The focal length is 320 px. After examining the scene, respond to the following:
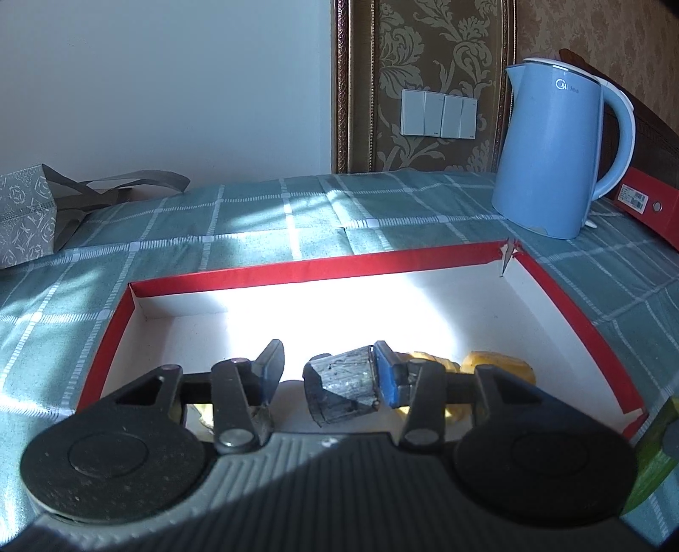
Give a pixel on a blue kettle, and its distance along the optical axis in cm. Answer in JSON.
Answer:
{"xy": [552, 145], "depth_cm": 29.9}

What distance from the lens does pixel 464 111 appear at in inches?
21.09

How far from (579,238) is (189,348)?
1.570ft

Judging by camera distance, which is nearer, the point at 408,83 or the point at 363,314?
the point at 363,314

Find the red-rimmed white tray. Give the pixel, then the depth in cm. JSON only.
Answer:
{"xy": [297, 270], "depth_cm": 22.2}

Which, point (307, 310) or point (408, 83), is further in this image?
point (408, 83)

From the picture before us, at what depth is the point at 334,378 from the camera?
133mm

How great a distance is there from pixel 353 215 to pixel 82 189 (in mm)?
401

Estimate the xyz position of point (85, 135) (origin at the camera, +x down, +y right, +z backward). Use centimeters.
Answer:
(-26.5, -48.4, -44.2)

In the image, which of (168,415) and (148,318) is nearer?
(168,415)

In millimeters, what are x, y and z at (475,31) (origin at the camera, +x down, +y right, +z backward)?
(-477, 292, -448)

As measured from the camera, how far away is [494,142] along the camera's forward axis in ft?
1.94

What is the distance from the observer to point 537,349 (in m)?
0.19

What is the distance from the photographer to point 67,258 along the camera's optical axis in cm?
28.3

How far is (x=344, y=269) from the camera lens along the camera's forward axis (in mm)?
229

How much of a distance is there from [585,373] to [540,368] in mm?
36

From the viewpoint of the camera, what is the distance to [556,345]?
0.613 feet

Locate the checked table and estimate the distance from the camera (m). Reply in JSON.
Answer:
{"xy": [255, 217], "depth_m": 0.362}

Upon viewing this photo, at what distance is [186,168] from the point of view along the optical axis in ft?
1.74

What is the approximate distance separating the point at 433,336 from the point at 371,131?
0.43 meters
